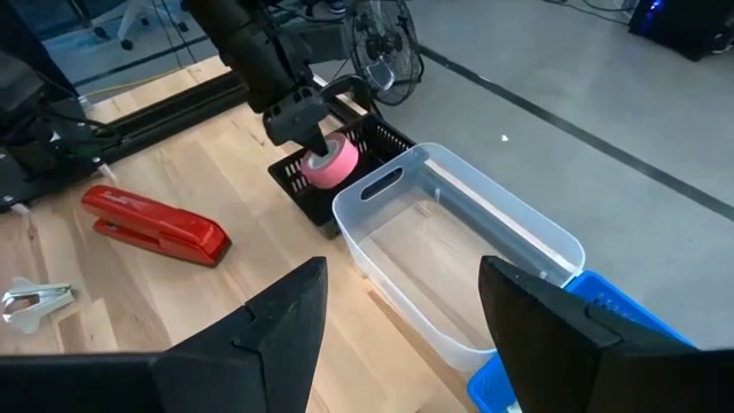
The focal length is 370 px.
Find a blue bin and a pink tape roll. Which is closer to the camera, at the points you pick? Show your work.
Blue bin: at (490, 388), depth ≈ 27.6 cm
Pink tape roll: at (327, 170), depth ≈ 40.0 cm
Depths: 27.6 < 40.0
Answer: blue bin
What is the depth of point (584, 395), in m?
0.062
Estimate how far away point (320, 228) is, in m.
0.414
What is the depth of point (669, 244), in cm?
138.3
